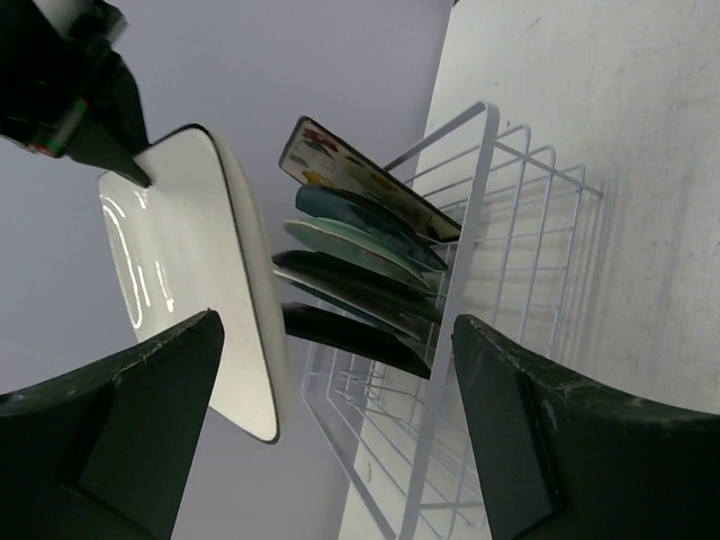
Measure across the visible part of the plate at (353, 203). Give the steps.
Real size ~ 17.5 cm
Opposite edges: (300, 188), (440, 257)
Apparent size = sqrt((440 - 300)**2 + (257 - 188)**2) = 156 px
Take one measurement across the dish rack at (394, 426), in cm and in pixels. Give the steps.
Real size ~ 36.2 cm
Opposite edges: (371, 514), (530, 143)
Apparent size = sqrt((530 - 371)**2 + (514 - 143)**2) = 404 px
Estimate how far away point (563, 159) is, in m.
0.383
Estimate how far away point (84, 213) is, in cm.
56.5
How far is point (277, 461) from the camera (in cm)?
64.5
